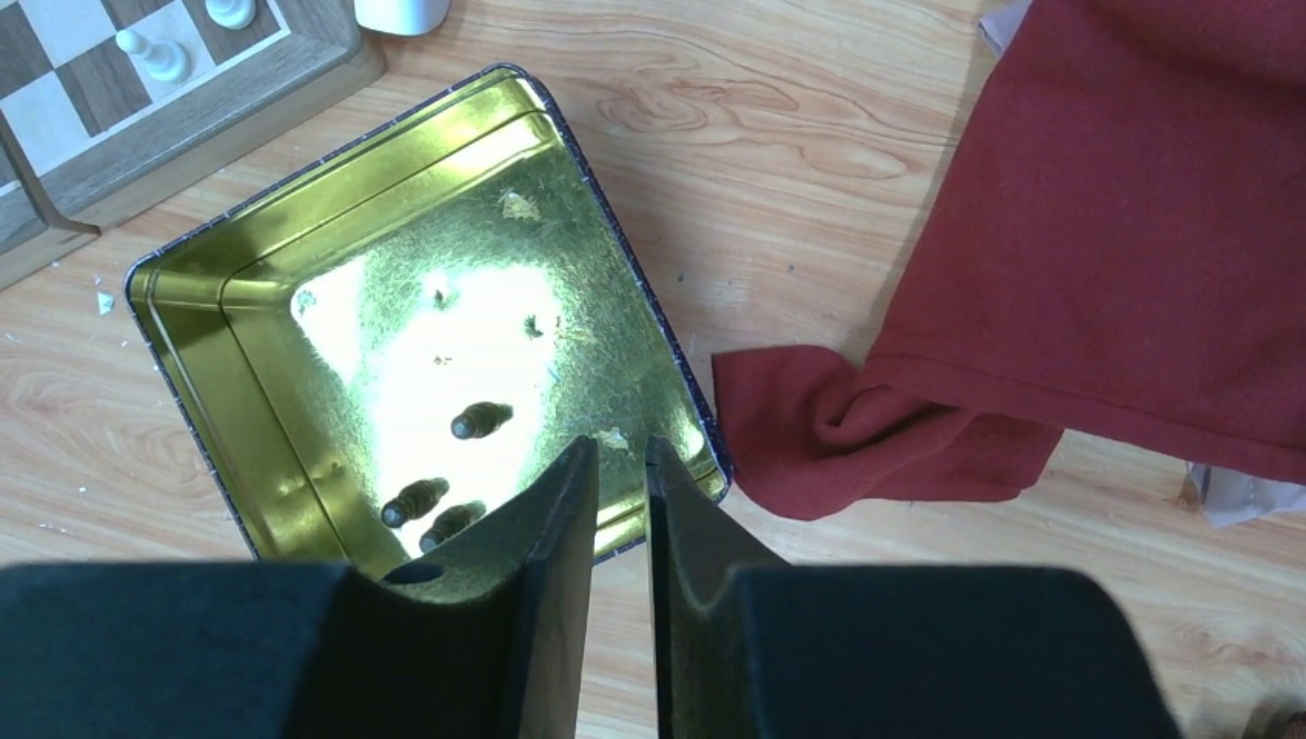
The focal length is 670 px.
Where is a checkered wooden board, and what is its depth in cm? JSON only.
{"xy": [79, 88], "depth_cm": 26.3}
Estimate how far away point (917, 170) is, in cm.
27.2
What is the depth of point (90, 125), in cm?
26.4
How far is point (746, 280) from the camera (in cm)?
27.8
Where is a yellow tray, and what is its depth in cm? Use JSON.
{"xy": [419, 285], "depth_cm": 28.1}
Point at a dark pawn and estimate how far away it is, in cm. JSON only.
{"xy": [419, 496], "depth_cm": 27.6}
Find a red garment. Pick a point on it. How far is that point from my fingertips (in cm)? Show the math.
Where the fingertips would meet: pixel (620, 452), depth ≈ 14.9 cm
Red garment: pixel (1100, 307), depth ≈ 21.1 cm
Ahead = object depth - fingertip depth = 21.1 - 14.9 = 6.2 cm
Right of the fingertips ≈ 15.1 cm
Down from the fingertips ≈ -3.8 cm
Distance = sqrt(ahead^2 + right^2 + down^2) = sqrt(6.2^2 + 15.1^2 + (-3.8)^2) = 16.8 cm
